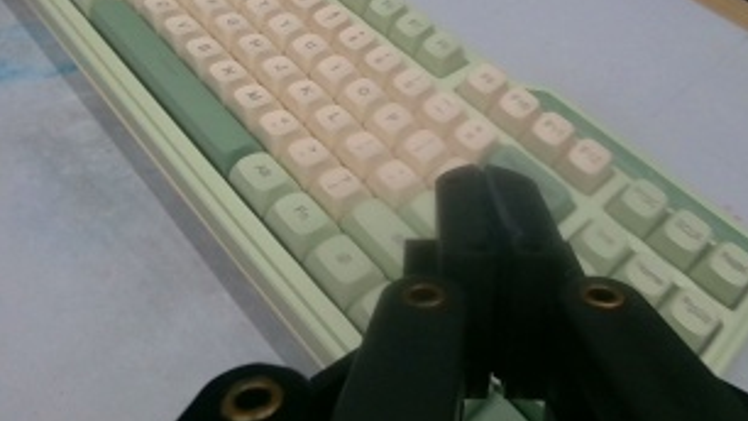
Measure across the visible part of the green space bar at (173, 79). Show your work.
Actual size ≈ 1.8 cm
Edges: (154, 97), (187, 67)
Apparent size = √((187 - 154)² + (97 - 67)²) = 45 px
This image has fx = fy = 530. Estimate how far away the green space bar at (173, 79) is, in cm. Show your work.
Depth = focal length × actual size / apparent size = 530 × 1.8 / 45 = 21.2 cm
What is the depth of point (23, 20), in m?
0.263
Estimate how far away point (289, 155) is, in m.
0.197
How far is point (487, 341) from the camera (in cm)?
8.2
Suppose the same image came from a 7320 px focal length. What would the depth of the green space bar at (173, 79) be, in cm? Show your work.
Depth = focal length × actual size / apparent size = 7320 × 1.8 / 45 = 292.8 cm
